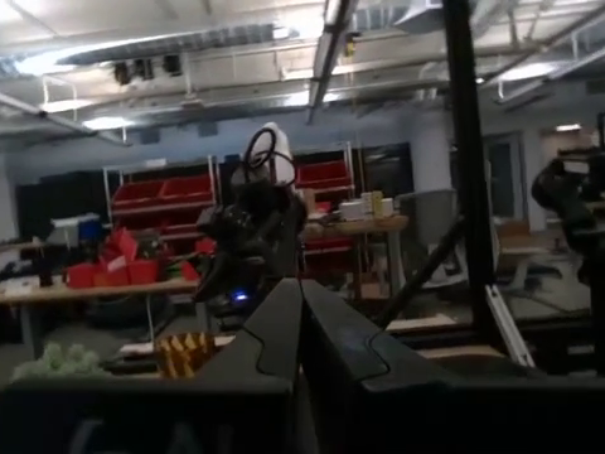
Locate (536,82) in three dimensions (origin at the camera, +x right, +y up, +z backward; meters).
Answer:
(2.448, 1.520, -4.502)

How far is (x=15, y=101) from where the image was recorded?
12.557ft

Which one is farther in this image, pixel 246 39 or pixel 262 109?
pixel 262 109

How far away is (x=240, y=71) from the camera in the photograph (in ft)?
13.935

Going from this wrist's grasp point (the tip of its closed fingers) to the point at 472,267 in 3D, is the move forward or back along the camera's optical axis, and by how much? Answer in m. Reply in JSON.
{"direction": "forward", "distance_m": 0.626}

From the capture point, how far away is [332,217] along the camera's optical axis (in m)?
2.497

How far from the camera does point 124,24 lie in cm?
328.9

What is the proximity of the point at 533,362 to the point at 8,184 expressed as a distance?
541.3cm

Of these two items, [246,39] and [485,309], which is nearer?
[485,309]

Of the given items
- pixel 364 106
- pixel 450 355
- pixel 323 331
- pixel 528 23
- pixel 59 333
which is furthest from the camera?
pixel 364 106

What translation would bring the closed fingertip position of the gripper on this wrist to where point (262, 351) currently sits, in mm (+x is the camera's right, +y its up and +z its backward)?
(-7, 0, 44)

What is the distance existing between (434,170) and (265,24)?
8.128 ft

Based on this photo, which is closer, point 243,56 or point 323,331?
point 323,331

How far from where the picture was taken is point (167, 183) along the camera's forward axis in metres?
4.462

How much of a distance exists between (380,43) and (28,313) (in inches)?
153.22

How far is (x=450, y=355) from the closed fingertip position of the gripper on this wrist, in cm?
64.4

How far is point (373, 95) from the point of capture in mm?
4620

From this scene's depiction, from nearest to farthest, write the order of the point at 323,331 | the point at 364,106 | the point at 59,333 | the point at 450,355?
the point at 323,331 < the point at 450,355 < the point at 59,333 < the point at 364,106

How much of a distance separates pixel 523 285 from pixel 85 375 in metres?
2.189

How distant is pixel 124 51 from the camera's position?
3.379 m

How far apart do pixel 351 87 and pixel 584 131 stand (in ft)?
8.042

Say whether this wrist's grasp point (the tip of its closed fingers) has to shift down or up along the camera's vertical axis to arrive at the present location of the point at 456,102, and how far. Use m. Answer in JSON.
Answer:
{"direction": "up", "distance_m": 0.227}

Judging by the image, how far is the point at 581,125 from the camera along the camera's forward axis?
14.641 ft

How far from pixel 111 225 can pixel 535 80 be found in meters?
4.822

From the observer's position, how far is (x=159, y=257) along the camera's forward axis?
233.2 centimetres

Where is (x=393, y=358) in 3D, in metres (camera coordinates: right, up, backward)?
(0.014, -0.021, -0.066)

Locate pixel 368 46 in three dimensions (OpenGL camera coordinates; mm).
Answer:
(646, 1795, -4120)
